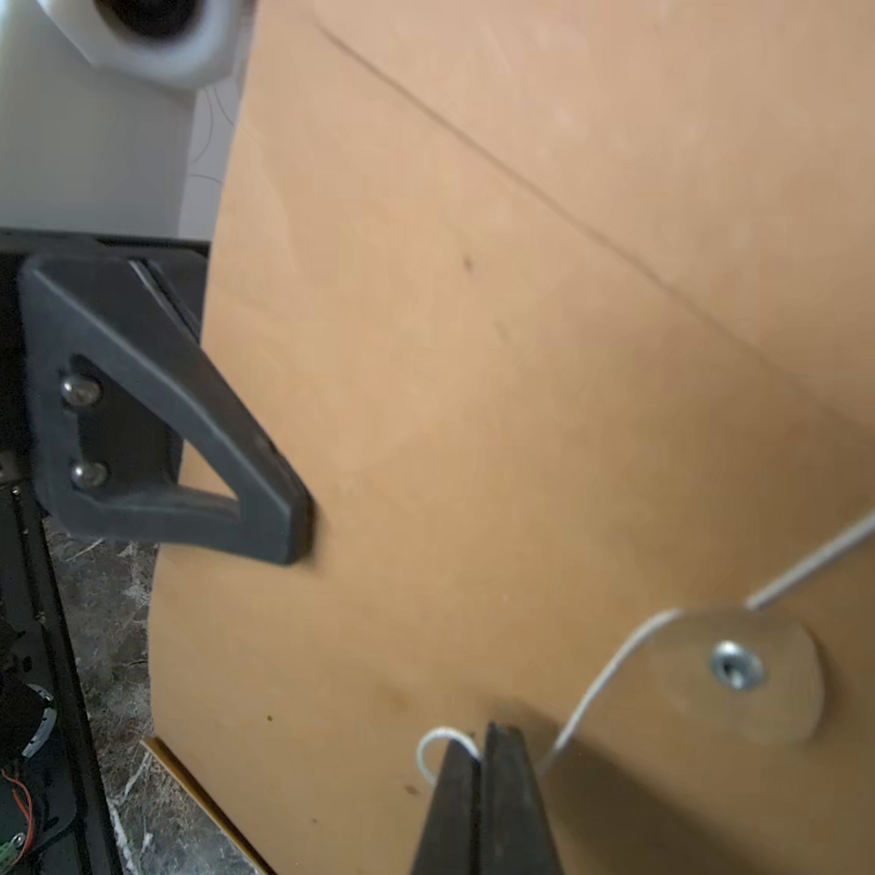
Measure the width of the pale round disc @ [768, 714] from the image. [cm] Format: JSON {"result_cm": 2.1}
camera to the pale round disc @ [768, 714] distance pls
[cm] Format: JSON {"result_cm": 6.9}
